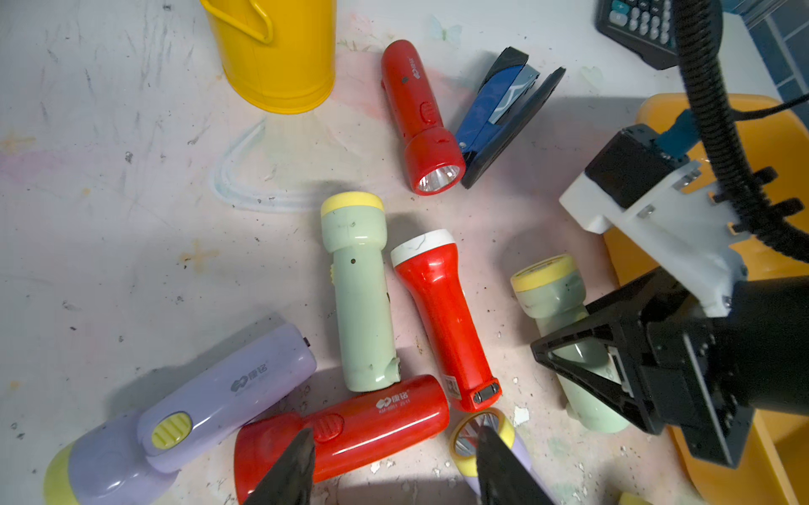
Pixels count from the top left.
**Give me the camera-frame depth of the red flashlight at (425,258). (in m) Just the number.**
0.192

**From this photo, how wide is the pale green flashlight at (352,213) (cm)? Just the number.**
3.3

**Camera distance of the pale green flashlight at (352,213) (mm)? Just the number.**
184

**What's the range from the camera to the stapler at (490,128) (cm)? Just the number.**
25.2

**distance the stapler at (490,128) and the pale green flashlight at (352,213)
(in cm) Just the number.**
15.5

